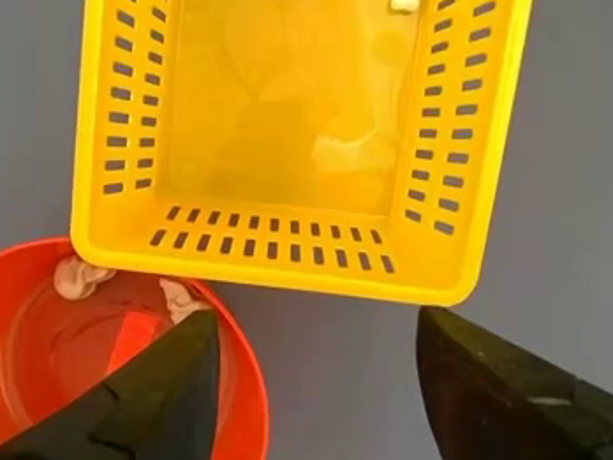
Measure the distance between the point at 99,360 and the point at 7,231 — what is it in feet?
0.197

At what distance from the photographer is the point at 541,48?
0.209 m

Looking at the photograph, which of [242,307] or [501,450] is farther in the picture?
[242,307]

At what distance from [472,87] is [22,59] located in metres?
0.154

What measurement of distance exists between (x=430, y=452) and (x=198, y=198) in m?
0.134

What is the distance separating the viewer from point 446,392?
0.093 meters

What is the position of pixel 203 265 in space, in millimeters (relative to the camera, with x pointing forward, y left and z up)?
(157, 29, -10)

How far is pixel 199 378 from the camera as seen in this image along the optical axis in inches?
3.23

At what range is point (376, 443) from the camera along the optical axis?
0.226 m

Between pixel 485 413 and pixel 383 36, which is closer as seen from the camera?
pixel 485 413

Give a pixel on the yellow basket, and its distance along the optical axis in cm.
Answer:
(298,108), 20.5 cm

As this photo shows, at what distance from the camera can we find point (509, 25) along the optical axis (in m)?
0.153

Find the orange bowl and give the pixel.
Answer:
[80, 378]

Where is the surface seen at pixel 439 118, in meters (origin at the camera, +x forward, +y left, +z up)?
(0.184, -0.041, 0.035)

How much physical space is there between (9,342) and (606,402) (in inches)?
7.94

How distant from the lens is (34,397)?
0.213m

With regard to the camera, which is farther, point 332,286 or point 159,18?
point 159,18

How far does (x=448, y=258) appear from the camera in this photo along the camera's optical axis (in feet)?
0.548

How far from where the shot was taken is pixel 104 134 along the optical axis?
0.516ft
